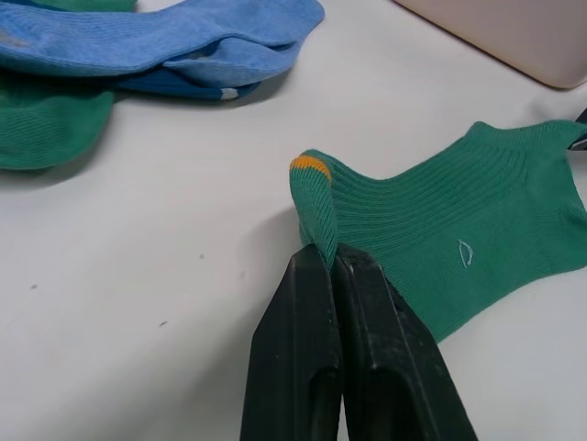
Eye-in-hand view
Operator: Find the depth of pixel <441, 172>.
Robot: around 18.1 centimeters
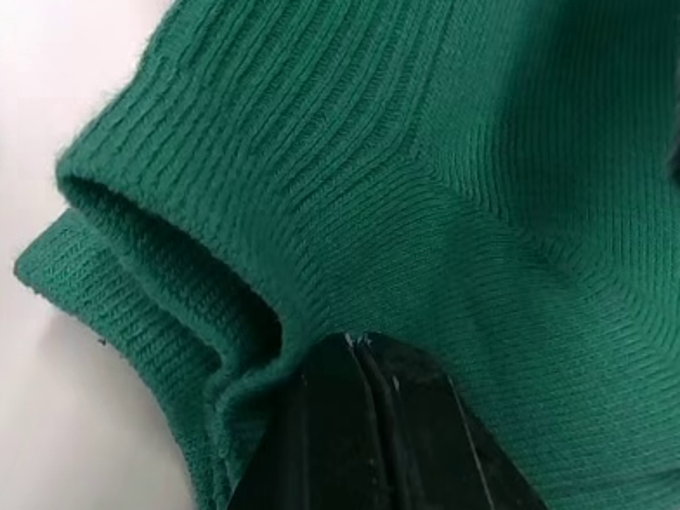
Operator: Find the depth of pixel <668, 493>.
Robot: around 9.5 centimeters
